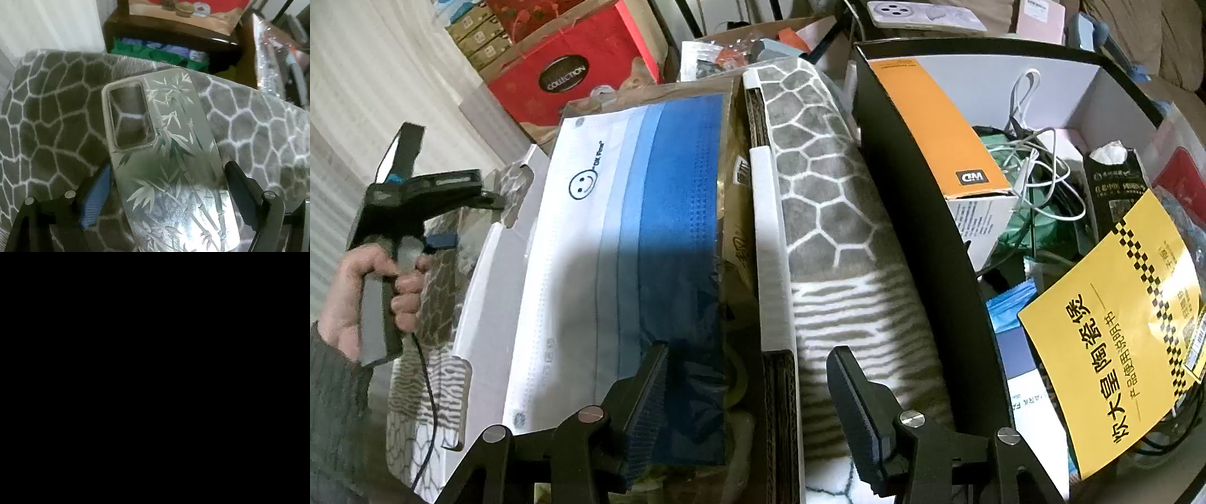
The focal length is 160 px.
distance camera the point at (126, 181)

about 11.4 centimetres

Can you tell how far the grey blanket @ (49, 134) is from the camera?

about 12.4 centimetres

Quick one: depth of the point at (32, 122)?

about 12.6 centimetres

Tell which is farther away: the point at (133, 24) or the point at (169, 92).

the point at (133, 24)

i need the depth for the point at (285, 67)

about 35.6 centimetres

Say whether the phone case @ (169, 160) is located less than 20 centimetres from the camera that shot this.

yes

